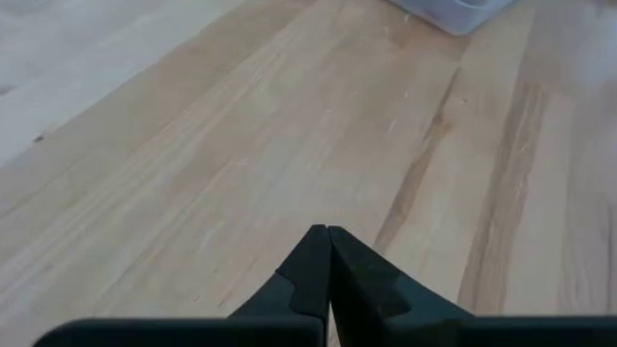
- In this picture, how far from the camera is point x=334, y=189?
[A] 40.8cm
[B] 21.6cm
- [B]
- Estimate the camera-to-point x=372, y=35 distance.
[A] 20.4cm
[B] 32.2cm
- [B]
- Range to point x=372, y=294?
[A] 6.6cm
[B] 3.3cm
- [A]
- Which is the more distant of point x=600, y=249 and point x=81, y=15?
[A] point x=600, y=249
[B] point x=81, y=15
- [B]
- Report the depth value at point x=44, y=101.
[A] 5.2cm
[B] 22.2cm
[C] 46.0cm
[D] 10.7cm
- [B]
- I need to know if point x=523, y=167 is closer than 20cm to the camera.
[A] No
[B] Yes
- [A]
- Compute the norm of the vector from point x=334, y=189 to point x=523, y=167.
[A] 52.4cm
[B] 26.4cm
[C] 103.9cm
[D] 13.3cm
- [D]
